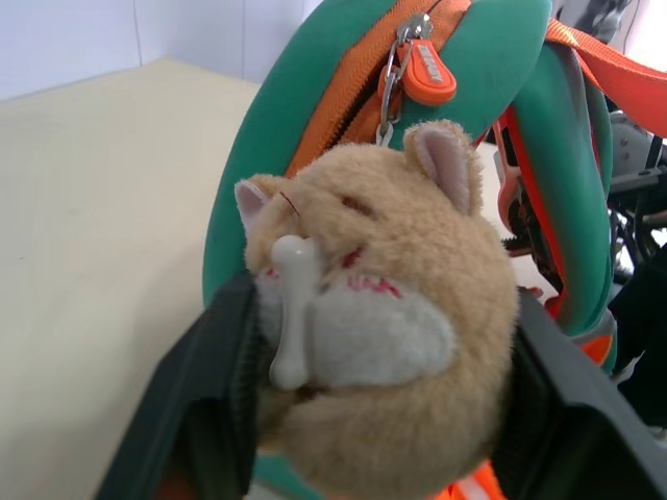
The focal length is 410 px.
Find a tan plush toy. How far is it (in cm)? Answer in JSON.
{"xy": [385, 311], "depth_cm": 6.7}
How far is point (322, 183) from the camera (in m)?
0.081
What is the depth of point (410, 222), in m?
0.072
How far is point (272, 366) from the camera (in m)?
0.074
